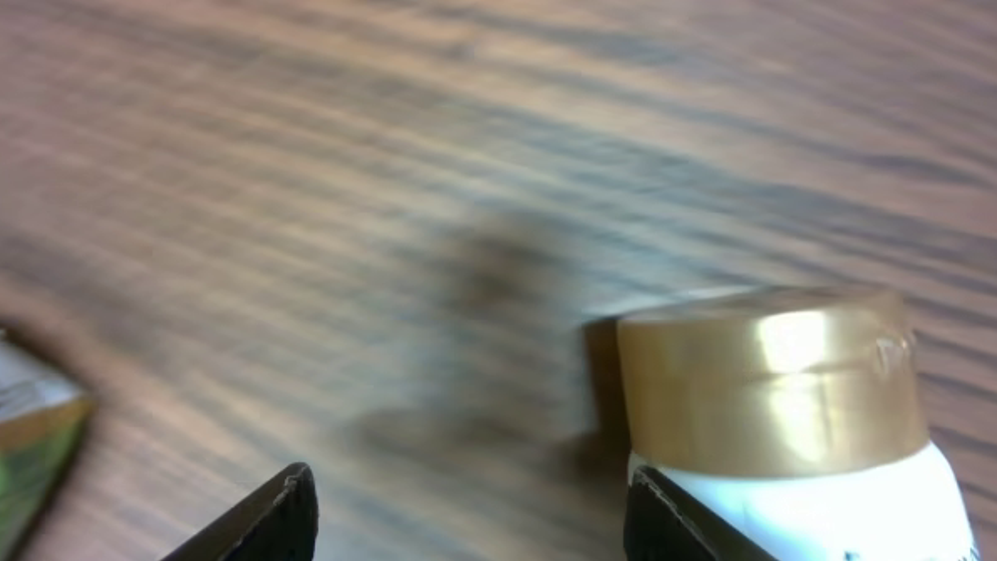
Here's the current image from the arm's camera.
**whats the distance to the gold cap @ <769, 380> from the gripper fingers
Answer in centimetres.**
Roughly 5.7cm.

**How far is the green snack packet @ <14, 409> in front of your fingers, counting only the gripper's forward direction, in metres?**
Roughly 0.021m.

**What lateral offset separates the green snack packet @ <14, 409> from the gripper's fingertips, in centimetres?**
9.6cm left.

